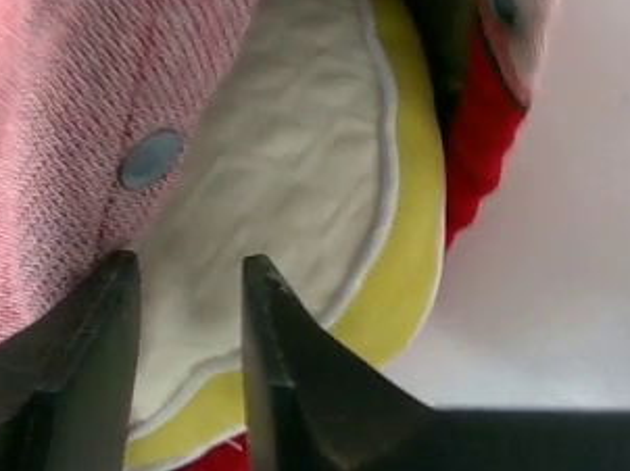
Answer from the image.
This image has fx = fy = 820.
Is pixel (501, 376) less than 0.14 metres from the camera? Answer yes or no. No.
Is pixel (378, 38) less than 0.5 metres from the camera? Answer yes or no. Yes.
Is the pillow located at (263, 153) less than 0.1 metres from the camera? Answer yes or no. No.
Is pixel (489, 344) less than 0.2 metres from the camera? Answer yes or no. No.
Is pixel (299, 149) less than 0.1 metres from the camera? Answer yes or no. No.
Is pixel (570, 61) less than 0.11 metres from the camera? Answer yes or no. No.
